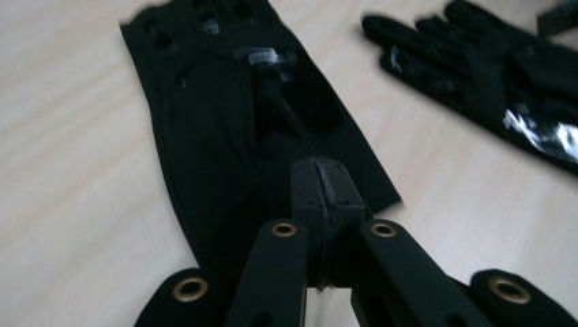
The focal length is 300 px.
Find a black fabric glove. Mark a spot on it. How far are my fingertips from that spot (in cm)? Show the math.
Where the fingertips would meet: pixel (314, 183), depth ≈ 11.4 cm
Black fabric glove: pixel (250, 113), depth ≈ 15.4 cm
Ahead = object depth - fingertip depth = 15.4 - 11.4 = 4.0 cm
Right of the fingertips ≈ -3.0 cm
Down from the fingertips ≈ -3.4 cm
Total distance = sqrt(ahead^2 + right^2 + down^2) = sqrt(4.0^2 + (-3.0)^2 + (-3.4)^2) = 6.0 cm
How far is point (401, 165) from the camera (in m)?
0.160
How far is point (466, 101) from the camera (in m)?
0.173
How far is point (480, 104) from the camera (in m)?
0.171
